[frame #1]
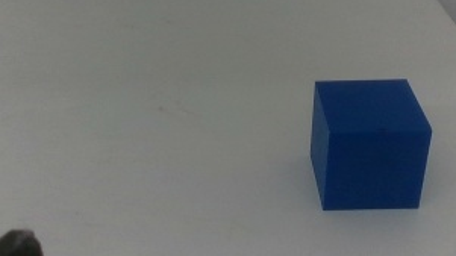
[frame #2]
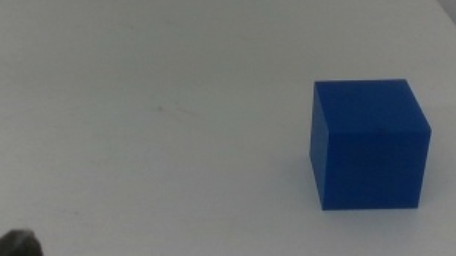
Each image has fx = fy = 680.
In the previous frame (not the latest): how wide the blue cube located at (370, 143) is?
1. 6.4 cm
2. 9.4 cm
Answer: 1. 6.4 cm
